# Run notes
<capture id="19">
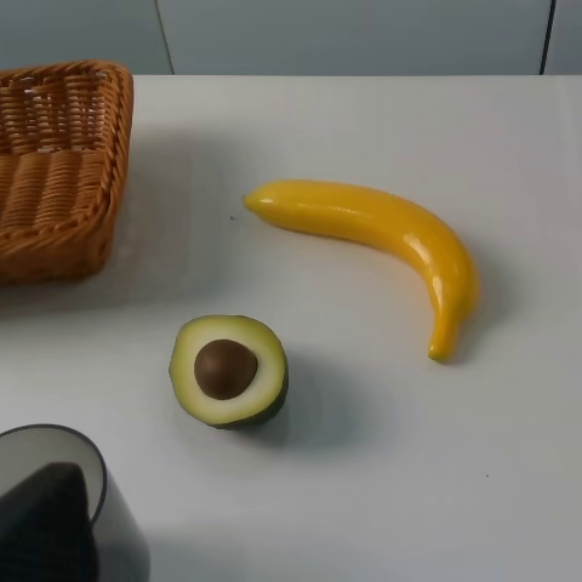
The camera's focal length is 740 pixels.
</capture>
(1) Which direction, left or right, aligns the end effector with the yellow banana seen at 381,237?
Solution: right
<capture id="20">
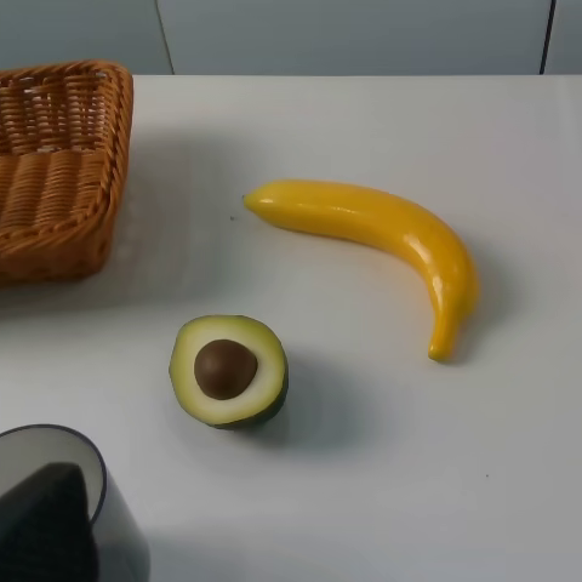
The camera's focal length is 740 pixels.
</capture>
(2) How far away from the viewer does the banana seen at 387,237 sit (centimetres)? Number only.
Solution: 49.9
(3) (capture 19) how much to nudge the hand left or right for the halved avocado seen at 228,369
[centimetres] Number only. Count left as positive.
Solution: 6.1
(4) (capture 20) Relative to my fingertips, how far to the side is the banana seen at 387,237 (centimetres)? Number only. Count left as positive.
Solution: -3.2
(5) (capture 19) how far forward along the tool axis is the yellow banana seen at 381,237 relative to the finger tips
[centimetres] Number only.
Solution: 37.8
